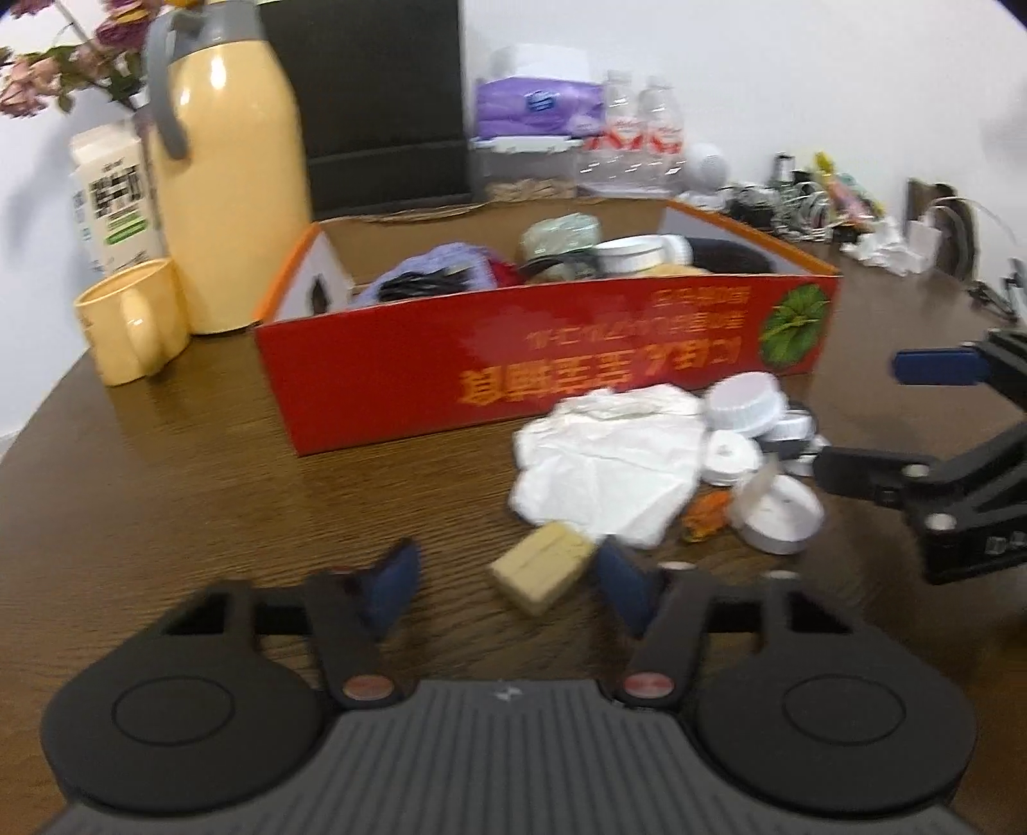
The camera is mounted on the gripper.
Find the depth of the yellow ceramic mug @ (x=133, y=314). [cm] 25.6 centimetres
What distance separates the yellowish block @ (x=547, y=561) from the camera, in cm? 15.6 centimetres
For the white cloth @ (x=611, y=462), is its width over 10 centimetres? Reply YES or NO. NO
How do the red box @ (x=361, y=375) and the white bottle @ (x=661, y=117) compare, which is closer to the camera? the red box
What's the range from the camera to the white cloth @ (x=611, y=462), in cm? 20.0 centimetres
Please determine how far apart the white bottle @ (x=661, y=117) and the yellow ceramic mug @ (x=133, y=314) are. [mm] 664 millimetres
